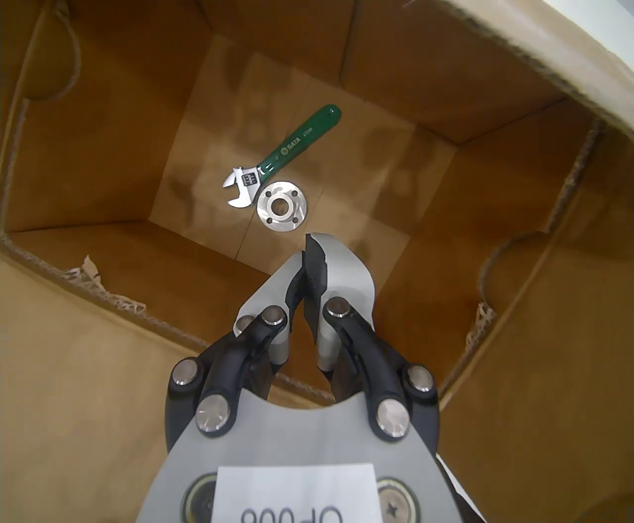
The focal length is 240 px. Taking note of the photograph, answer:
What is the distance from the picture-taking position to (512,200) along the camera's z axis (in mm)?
154

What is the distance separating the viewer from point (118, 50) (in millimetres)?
164

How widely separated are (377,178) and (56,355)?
0.291 metres

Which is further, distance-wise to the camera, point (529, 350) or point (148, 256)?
point (148, 256)

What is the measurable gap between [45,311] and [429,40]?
27.6 cm

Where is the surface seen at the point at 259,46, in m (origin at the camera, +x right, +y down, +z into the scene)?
(-0.048, -0.222, 0.236)

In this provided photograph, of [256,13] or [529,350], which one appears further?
[256,13]

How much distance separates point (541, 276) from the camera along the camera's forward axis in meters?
0.120

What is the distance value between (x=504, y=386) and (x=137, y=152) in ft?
1.102

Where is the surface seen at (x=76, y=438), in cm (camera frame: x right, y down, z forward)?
(-11.7, 9.2, 11.2)

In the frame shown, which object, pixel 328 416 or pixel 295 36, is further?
pixel 295 36

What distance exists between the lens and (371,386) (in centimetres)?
6.5

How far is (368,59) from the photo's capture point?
0.188m

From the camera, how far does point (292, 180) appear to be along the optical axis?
0.269 m

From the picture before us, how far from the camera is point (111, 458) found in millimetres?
114

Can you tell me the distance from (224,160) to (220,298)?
16.4cm

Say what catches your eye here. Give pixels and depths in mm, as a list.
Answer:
- round metal flange [281,206]: 270 mm
- green-handled adjustable wrench [285,151]: 255 mm

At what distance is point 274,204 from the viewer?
268mm
